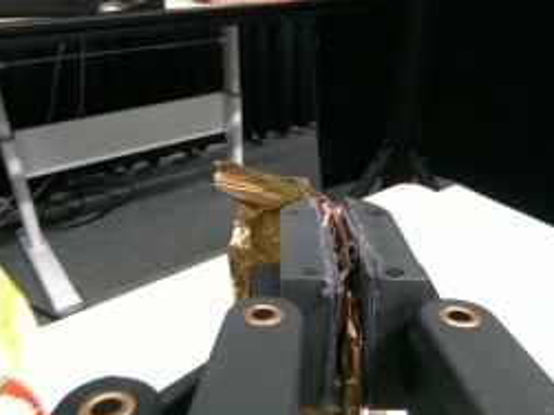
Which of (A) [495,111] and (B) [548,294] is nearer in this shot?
(B) [548,294]

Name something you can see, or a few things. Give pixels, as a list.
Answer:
- gold foil packet (254, 219)

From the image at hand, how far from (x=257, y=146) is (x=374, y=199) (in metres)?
1.831

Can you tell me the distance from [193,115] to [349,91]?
1.883 feet

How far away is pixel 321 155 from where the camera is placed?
1.557 meters

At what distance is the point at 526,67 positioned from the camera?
47.99 inches

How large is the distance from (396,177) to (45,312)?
3.680ft

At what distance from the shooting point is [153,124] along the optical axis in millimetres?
1642

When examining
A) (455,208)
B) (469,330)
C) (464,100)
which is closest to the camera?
(469,330)

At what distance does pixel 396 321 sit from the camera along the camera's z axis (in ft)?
0.257

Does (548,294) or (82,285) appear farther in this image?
(82,285)

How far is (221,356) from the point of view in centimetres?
6.2

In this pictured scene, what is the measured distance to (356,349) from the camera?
8.4 cm

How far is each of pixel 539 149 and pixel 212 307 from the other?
3.882 feet

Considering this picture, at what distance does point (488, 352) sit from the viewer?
0.062 meters

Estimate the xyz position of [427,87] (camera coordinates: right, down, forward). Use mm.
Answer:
(466, -373, 1476)

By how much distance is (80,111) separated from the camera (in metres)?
1.674

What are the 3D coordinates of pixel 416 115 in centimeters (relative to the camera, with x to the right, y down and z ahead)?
(43.3, -28.4, 148.0)
